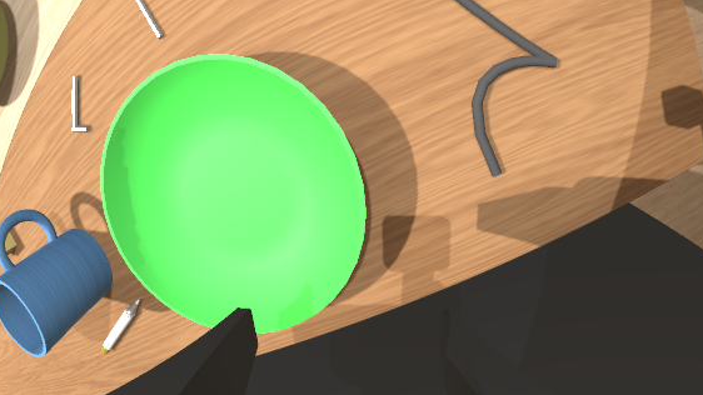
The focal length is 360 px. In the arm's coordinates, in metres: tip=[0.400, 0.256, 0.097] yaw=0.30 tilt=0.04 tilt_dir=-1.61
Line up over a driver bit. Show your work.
Driver bit: at (145, 11)
Spot straight below the gripper: (358, 230)
Gap right in the image ≈ -0.145 m
Gap up in the image ≈ 0.145 m
Image right, in the arm's axes = (cos(yaw), sin(yaw)) = (cos(0.30), sin(0.30)) = (0.955, 0.296)
Image up, in the arm's axes = (-sin(yaw), cos(yaw)) = (-0.296, 0.955)
Move = gap right × image right + gap up × image up = -0.145 × (0.955, 0.296) + 0.145 × (-0.296, 0.955) = (-0.181, 0.096) m
New position = tip + move = (0.400, 0.256) + (-0.181, 0.096) = (0.219, 0.352) m
Length of the move = √((-0.181)² + 0.096²) = 0.205 m
Lined up before the move (within 0.02 m)? 0.205 ≥ 0.02, so no
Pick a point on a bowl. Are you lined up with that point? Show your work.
Bowl: at (233, 193)
Spot straight below the gripper: (358, 230)
Gap right in the image ≈ -0.085 m
Gap up in the image ≈ 0.014 m
Image right, in the arm's axes = (cos(yaw), sin(yaw)) = (cos(0.30), sin(0.30)) = (0.955, 0.296)
Image up, in the arm's axes = (-sin(yaw), cos(yaw)) = (-0.296, 0.955)
Move = gap right × image right + gap up × image up = -0.085 × (0.955, 0.296) + 0.014 × (-0.296, 0.955) = (-0.085, -0.012) m
New position = tip + move = (0.400, 0.256) + (-0.085, -0.012) = (0.315, 0.244) m
Length of the move = √((-0.085)² + (-0.012)²) = 0.086 m
Lined up (within 0.02 m)? 0.086 ≥ 0.02, so no
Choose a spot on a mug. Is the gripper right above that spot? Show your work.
Mug: at (48, 284)
Spot straight below the gripper: (358, 230)
Gap right in the image ≈ -0.230 m
Gap up in the image ≈ -0.030 m
Image right, in the arm's axes = (cos(yaw), sin(yaw)) = (cos(0.30), sin(0.30)) = (0.955, 0.296)
Image up, in the arm's axes = (-sin(yaw), cos(yaw)) = (-0.296, 0.955)
Move = gap right × image right + gap up × image up = -0.230 × (0.955, 0.296) + (-0.030) × (-0.296, 0.955) = (-0.211, -0.097) m
New position = tip + move = (0.400, 0.256) + (-0.211, -0.097) = (0.189, 0.159) m
Length of the move = √((-0.211)² + (-0.097)²) = 0.232 m
Lined up (within 0.02 m)? 0.232 ≥ 0.02, so no
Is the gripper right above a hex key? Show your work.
Hex key: at (75, 109)
Spot straight below the gripper: (358, 230)
Gap right in the image ≈ -0.222 m
Gap up in the image ≈ 0.087 m
Image right, in the arm's axes = (cos(yaw), sin(yaw)) = (cos(0.30), sin(0.30)) = (0.955, 0.296)
Image up, in the arm's axes = (-sin(yaw), cos(yaw)) = (-0.296, 0.955)
Move = gap right × image right + gap up × image up = -0.222 × (0.955, 0.296) + 0.087 × (-0.296, 0.955) = (-0.238, 0.017) m
New position = tip + move = (0.400, 0.256) + (-0.238, 0.017) = (0.162, 0.273) m
Length of the move = √((-0.238)² + 0.017²) = 0.239 m
Lined up (within 0.02 m)? 0.239 ≥ 0.02, so no
